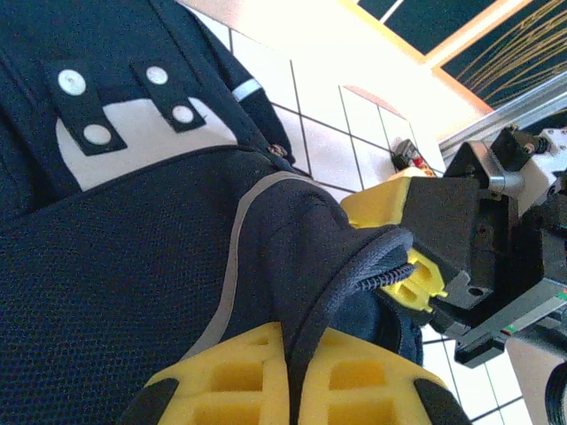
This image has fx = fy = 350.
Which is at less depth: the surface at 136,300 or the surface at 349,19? the surface at 136,300
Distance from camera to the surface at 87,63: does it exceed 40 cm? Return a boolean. false
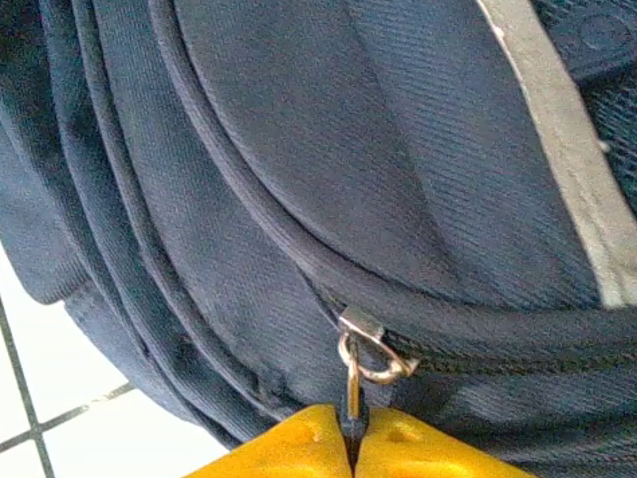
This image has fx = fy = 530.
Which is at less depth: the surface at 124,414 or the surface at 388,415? the surface at 388,415
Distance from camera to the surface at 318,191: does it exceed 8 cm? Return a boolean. true
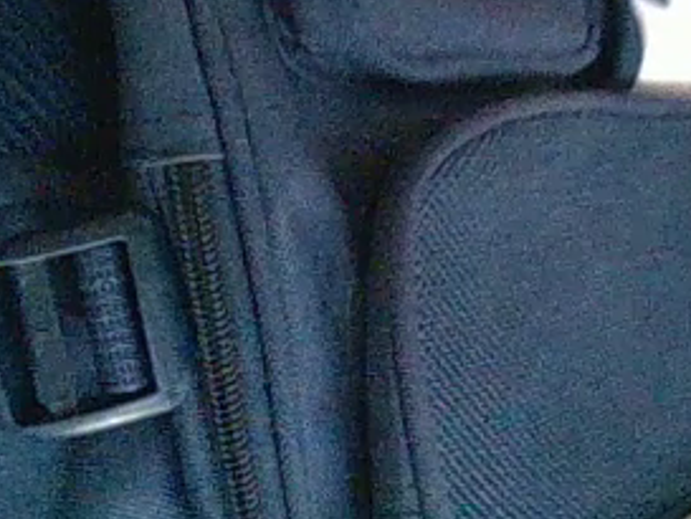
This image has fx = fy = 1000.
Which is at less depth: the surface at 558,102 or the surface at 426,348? the surface at 426,348
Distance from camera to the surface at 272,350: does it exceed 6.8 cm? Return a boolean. true
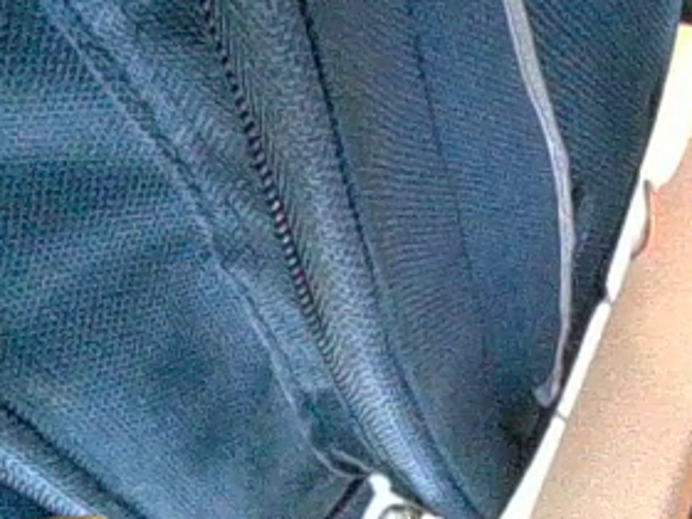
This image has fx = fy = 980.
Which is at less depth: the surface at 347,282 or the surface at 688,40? the surface at 347,282
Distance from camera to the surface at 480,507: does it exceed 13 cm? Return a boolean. true
